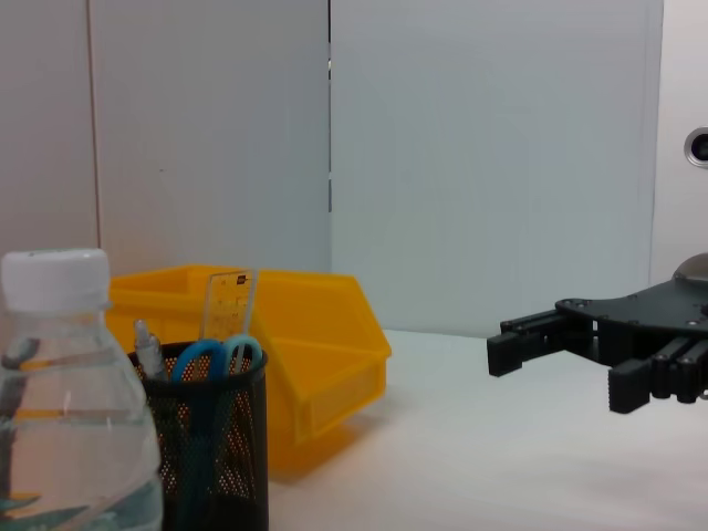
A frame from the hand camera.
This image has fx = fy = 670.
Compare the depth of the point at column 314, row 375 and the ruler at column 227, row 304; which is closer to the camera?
ruler at column 227, row 304

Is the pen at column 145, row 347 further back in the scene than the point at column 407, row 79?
No

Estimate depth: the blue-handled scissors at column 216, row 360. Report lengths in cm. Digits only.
33.4

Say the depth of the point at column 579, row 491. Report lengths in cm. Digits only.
43.5

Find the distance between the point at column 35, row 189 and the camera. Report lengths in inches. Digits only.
19.9

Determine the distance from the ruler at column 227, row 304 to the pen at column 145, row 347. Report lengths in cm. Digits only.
4.4

